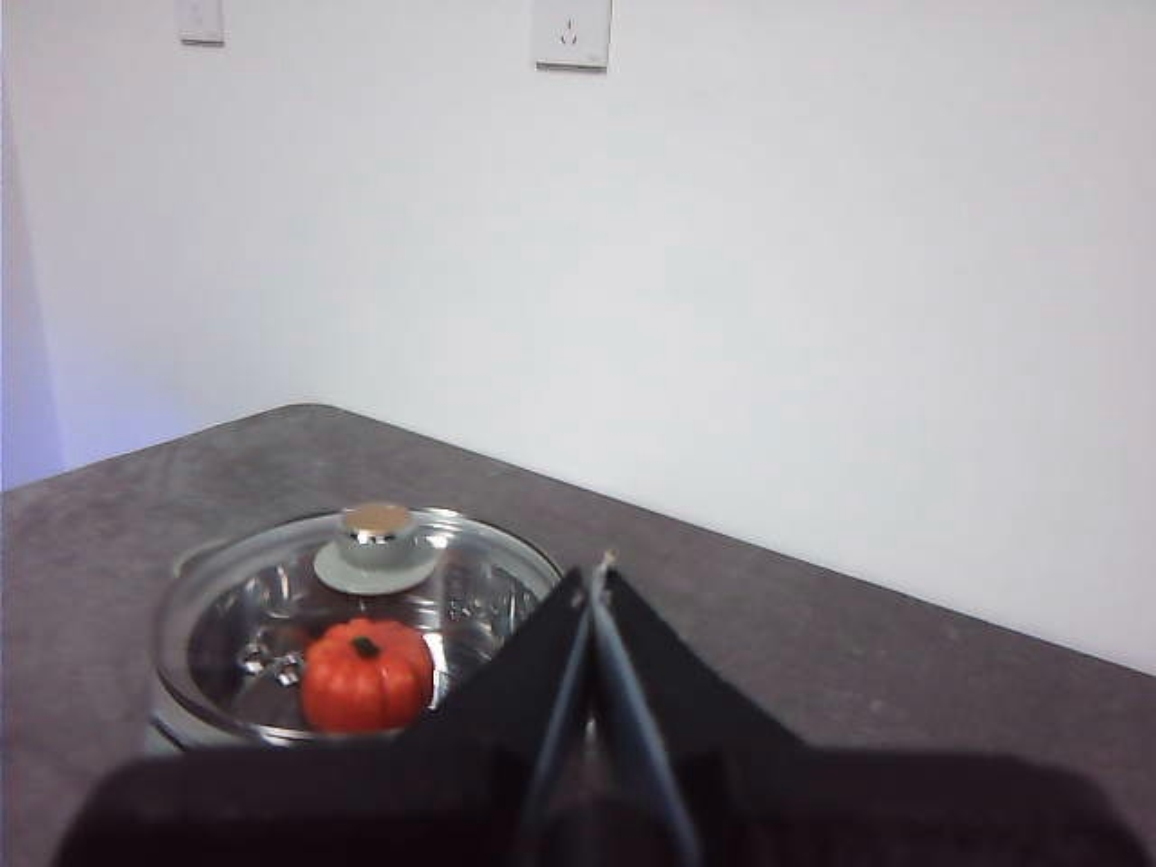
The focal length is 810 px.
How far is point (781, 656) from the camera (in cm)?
70.1
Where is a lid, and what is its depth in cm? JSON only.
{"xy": [461, 586], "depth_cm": 56.6}
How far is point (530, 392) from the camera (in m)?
0.980
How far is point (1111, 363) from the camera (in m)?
0.678
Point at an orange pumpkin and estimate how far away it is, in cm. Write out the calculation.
Pixel: (365, 674)
Endpoints: (302, 675), (432, 675)
Size in the image = 432 − 302 = 130 px
Physical size ≈ 7.6 cm
Depth = focal length × physical size / size in the image = 810 × 7.6 / 130 = 47.4 cm
